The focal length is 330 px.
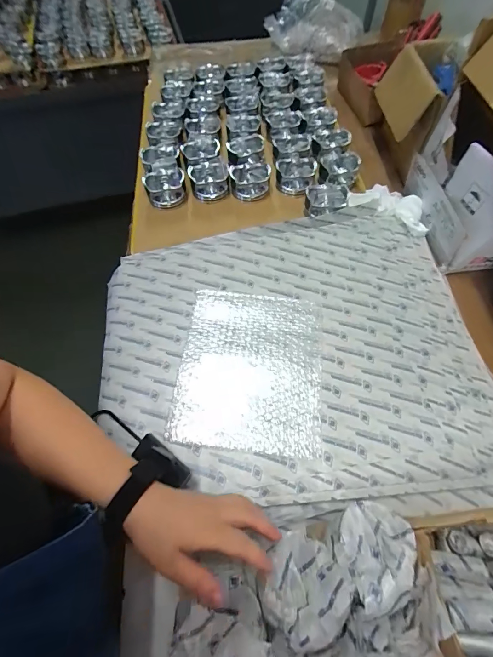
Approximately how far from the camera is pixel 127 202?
161.4 cm

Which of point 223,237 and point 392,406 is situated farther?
point 223,237

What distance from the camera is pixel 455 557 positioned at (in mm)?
376

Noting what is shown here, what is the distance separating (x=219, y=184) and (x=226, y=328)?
0.330 metres

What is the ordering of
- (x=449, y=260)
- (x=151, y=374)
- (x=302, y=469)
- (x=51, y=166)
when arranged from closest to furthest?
(x=302, y=469)
(x=151, y=374)
(x=449, y=260)
(x=51, y=166)

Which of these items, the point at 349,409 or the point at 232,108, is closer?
the point at 349,409

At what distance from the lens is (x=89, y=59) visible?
118.9 centimetres

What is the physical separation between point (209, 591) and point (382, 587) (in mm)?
167

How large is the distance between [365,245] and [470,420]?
1.088 feet

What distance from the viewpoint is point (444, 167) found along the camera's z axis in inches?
21.79

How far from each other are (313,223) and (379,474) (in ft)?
1.438

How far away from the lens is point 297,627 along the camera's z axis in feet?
1.052

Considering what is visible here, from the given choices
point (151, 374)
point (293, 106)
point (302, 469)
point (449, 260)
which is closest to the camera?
point (302, 469)

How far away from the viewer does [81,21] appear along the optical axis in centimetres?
127.7

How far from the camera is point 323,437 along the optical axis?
45.3 cm

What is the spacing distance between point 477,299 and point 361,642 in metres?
0.583

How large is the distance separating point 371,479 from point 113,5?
200.0cm

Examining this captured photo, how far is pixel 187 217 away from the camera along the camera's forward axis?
0.683 metres

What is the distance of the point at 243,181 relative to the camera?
0.669 m

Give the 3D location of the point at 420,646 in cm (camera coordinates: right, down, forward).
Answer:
(15.9, 29.0, 32.1)

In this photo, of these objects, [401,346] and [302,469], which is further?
[401,346]

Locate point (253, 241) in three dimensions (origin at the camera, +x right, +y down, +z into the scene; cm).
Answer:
(1.4, -16.5, 62.1)

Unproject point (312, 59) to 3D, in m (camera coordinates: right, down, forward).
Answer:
(0.182, -0.746, 0.883)
